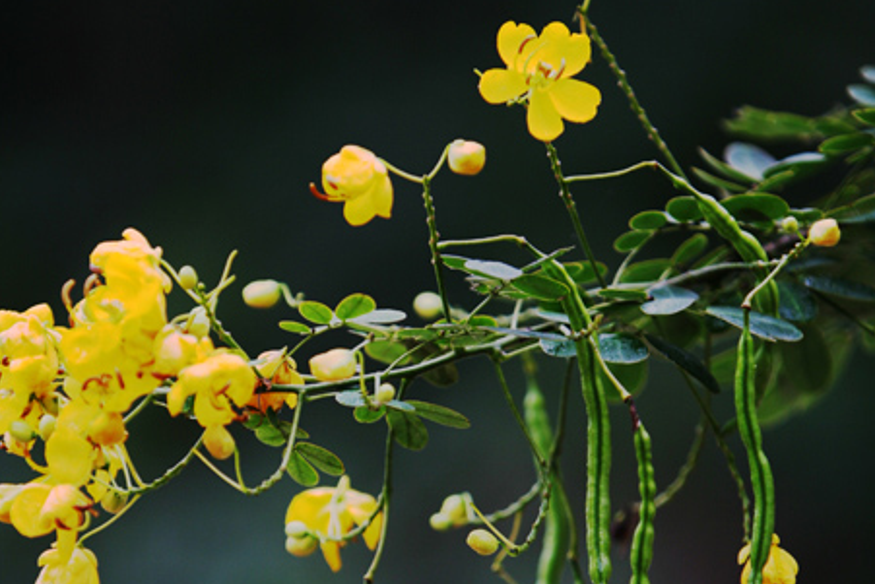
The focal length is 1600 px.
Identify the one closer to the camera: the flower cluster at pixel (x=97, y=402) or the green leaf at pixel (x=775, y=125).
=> The flower cluster.
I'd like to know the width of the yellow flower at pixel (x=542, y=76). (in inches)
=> 1.1 in.
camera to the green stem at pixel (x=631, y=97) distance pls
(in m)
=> 0.383 m.
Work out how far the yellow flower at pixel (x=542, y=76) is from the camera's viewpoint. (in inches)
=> 14.0 in.
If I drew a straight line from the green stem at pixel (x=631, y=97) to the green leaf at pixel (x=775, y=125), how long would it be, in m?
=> 0.095 m.
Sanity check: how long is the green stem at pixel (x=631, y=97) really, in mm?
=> 43 mm.
